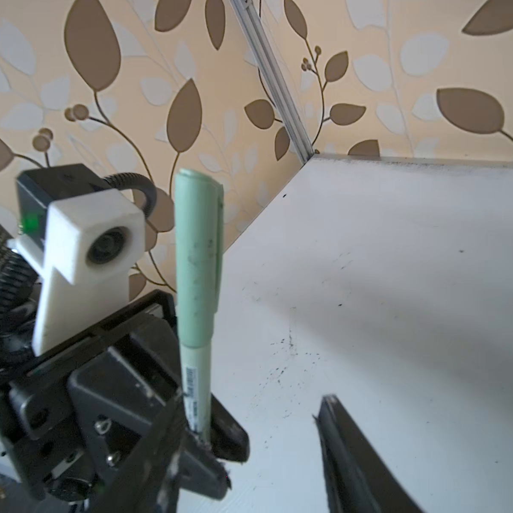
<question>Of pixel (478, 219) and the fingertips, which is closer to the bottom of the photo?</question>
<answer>The fingertips are closer to the bottom edge than pixel (478, 219).</answer>
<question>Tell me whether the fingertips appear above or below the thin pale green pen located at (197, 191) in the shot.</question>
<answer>The fingertips appear below the thin pale green pen located at (197, 191) in the shot.</answer>
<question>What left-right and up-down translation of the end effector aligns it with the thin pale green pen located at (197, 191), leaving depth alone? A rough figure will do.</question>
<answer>Shift 1 centimetre left and 6 centimetres up.</answer>
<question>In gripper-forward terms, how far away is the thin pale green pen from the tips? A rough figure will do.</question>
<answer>Looks like 2 centimetres.</answer>
